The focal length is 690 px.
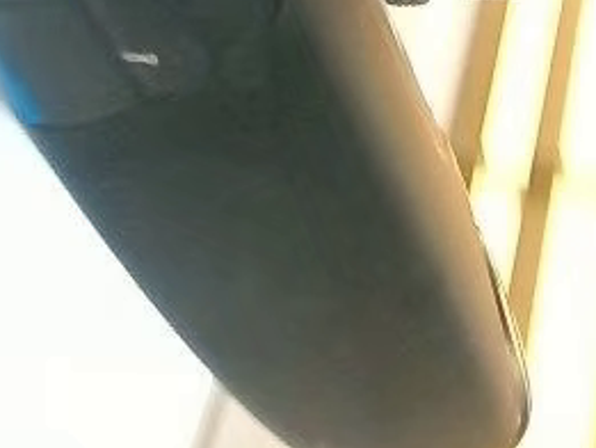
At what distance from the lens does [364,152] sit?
0.07m

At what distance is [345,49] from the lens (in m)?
0.06

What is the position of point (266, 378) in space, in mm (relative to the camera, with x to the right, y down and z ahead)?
(-3, 17, 86)

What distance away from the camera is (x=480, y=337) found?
92 millimetres

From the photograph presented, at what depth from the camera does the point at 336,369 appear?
0.09 meters

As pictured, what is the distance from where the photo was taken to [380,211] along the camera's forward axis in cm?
7.2

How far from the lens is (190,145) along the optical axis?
0.06 metres

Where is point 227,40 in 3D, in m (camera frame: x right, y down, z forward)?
(-0.006, -0.015, 0.057)

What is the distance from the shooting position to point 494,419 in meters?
0.10

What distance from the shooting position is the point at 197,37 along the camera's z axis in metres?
0.06

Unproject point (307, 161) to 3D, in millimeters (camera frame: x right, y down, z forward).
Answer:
(1, -6, 65)

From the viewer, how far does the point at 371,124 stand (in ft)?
0.22
